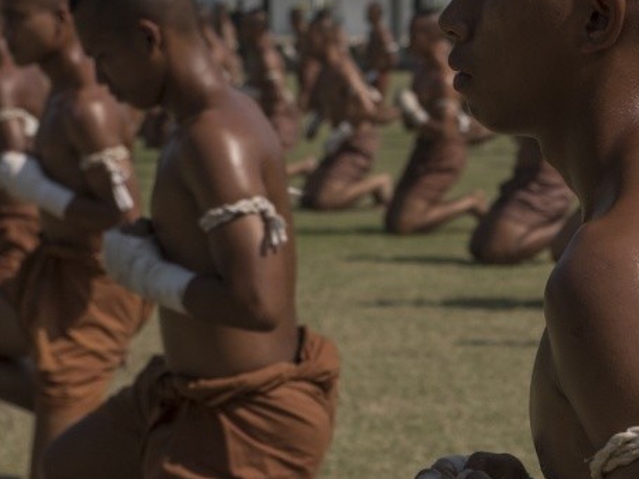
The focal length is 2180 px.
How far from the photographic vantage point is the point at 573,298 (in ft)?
7.63

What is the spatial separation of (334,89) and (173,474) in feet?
49.6

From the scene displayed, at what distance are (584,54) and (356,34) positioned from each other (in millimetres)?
53915

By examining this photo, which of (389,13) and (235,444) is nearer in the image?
(235,444)

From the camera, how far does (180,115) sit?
5678 millimetres

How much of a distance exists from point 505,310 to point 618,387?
35.2 feet

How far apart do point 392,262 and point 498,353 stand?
15.3 ft

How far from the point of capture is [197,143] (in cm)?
553

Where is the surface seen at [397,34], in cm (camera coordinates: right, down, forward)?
(164, -429, 4566)

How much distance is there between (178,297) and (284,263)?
279 mm

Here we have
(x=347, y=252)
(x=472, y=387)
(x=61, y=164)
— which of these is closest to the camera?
(x=61, y=164)

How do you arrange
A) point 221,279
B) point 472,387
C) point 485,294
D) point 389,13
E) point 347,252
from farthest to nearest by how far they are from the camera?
1. point 389,13
2. point 347,252
3. point 485,294
4. point 472,387
5. point 221,279

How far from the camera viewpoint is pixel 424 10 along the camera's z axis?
807 inches

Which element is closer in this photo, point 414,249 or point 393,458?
point 393,458

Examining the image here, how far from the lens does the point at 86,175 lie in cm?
786

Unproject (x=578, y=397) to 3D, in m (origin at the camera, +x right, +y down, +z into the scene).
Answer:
(0.28, 0.17, 2.35)

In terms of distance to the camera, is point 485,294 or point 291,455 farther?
point 485,294

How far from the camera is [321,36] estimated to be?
21578 mm

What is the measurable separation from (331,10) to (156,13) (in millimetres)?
18849

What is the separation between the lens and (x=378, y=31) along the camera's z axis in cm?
2546

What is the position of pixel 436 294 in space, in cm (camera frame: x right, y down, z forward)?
(74, 35, 1384)

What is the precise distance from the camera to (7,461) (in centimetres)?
870

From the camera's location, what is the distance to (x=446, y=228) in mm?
18187
